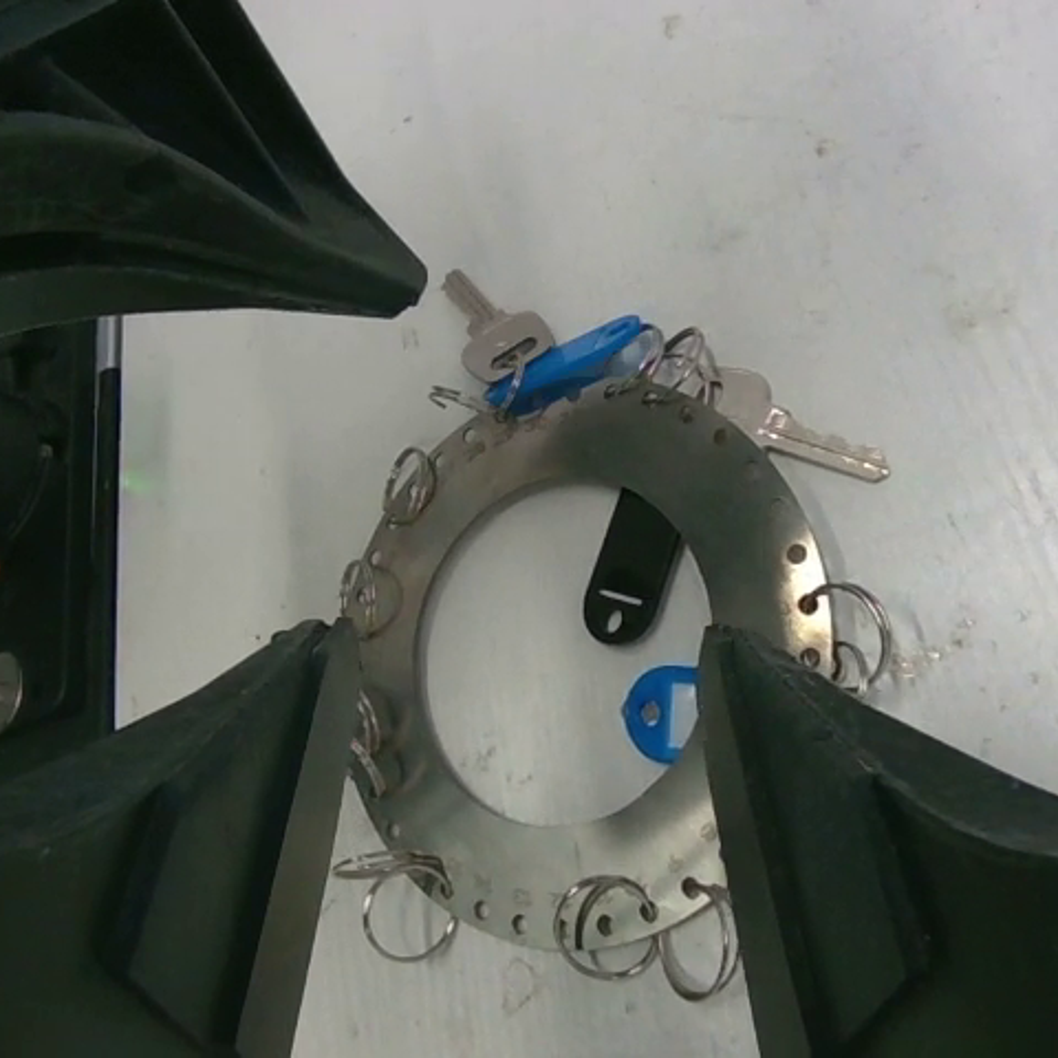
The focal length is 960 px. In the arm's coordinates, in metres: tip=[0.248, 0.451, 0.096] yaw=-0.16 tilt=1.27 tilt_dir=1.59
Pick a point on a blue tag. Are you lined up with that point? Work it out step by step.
Blue tag: pixel (657, 706)
Spot straight below the gripper: (711, 716)
Error right in the picture ≈ -0.013 m
Error up in the picture ≈ 0.003 m
Picture right, in the arm's axes = (cos(yaw), sin(yaw)) = (cos(-0.16), sin(-0.16)) = (0.987, -0.159)
Picture up, in the arm's axes = (-sin(yaw), cos(yaw)) = (0.159, 0.987)
Move = error right * picture right + error up * picture up = -0.013 * (0.987, -0.159) + 0.003 * (0.159, 0.987) = (-0.012, 0.005) m
New position = tip + move = (0.248, 0.451) + (-0.012, 0.005) = (0.236, 0.456) m
Distance to move = sqrt((-0.012)^2 + 0.005^2) = 0.013 m
Lined up (within 0.02 m)? 0.013 < 0.02, so yes
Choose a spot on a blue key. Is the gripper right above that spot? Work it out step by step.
Blue key: pixel (574, 362)
Spot straight below the gripper: (711, 716)
Error right in the picture ≈ -0.029 m
Error up in the picture ≈ 0.095 m
Picture right, in the arm's axes = (cos(yaw), sin(yaw)) = (cos(-0.16), sin(-0.16)) = (0.987, -0.159)
Picture up, in the arm's axes = (-sin(yaw), cos(yaw)) = (0.159, 0.987)
Move = error right * picture right + error up * picture up = -0.029 * (0.987, -0.159) + 0.095 * (0.159, 0.987) = (-0.014, 0.098) m
New position = tip + move = (0.248, 0.451) + (-0.014, 0.098) = (0.234, 0.549) m
Distance to move = sqrt((-0.014)^2 + 0.098^2) = 0.099 m
Lined up (within 0.02 m)? 0.099 >= 0.02, so no
